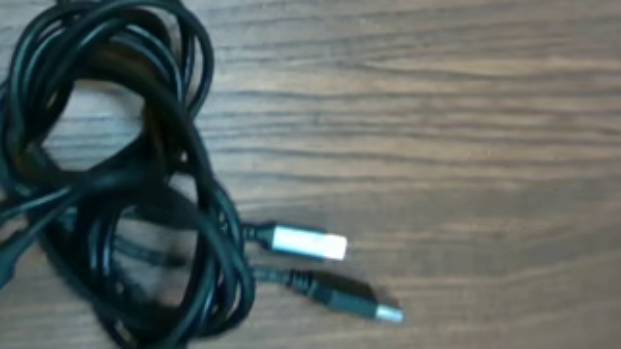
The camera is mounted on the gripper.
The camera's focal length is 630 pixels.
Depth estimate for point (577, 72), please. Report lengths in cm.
30.1 centimeters

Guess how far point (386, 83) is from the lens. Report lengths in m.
0.267 meters

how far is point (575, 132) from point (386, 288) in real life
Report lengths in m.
0.111 meters

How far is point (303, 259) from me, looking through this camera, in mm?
251 millimeters

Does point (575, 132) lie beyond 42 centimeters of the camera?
no

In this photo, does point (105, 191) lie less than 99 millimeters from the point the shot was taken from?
no

